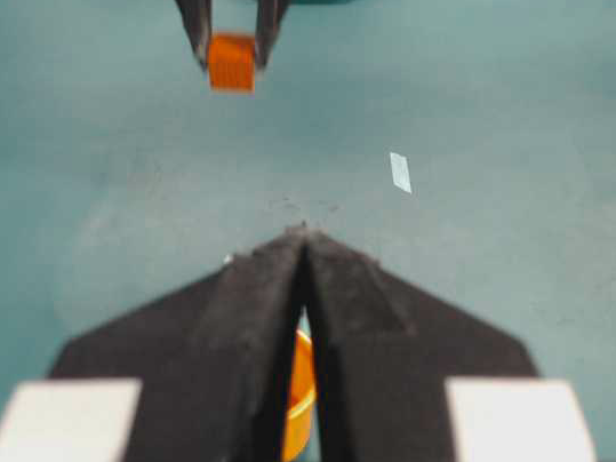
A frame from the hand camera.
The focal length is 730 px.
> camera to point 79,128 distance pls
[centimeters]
Roughly 53.0 centimeters.
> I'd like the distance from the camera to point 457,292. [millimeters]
About 427 millimeters.
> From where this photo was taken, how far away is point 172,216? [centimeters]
Around 46.7 centimeters.
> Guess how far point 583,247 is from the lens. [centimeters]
About 45.5 centimeters.
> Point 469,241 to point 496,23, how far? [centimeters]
Best guess: 27.9 centimeters.
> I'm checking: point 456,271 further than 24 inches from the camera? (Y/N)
N
